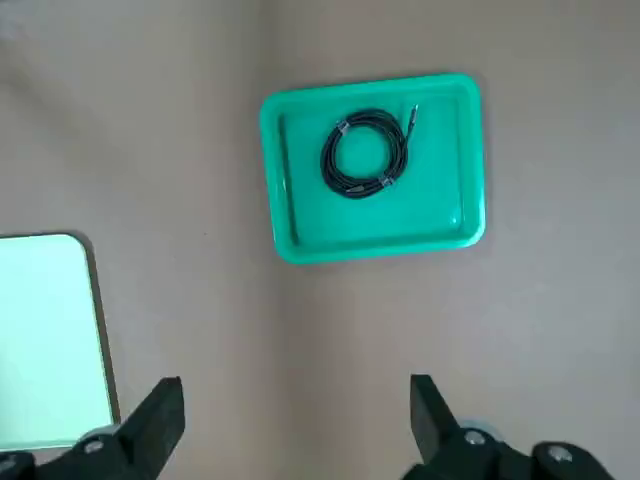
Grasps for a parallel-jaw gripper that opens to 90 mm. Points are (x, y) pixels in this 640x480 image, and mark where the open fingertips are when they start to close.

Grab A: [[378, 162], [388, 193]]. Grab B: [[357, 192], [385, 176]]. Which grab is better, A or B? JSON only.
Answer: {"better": "A", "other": "too_narrow"}

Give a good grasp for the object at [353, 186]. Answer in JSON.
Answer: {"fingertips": [[372, 168], [390, 192]]}

